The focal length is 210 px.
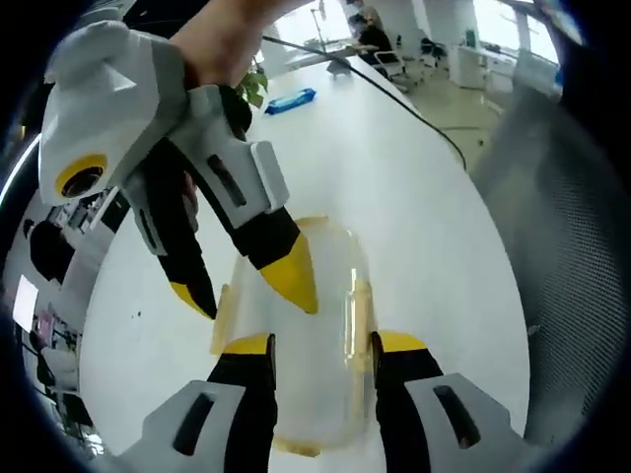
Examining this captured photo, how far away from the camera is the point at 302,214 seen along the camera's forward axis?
0.290m

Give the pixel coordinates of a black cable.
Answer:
(400,102)

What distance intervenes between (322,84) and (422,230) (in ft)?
2.652

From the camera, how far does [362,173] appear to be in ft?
1.000

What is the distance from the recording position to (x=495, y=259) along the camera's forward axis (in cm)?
17.2

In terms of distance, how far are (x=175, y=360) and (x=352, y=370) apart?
0.246m

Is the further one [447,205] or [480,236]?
[447,205]

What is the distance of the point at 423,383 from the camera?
0.053 m

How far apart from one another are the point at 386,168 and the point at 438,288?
0.194 meters

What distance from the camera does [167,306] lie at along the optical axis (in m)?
0.265

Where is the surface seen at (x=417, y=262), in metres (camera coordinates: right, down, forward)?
(0.101, 0.027, 0.203)

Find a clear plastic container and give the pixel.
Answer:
[315, 325]

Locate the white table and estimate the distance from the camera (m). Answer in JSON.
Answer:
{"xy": [394, 188], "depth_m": 0.270}

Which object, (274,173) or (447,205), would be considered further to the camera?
(447,205)

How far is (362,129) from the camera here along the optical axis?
38.7 cm

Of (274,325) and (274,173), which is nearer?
(274,173)

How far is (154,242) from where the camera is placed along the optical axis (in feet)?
0.335

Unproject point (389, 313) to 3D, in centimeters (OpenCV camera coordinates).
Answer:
(6.5, 7.4, 18.3)

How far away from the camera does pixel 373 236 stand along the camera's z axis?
238 mm

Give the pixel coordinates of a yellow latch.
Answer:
[361, 313]

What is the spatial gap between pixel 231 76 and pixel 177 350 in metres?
0.323

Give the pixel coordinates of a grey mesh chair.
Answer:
(567, 246)
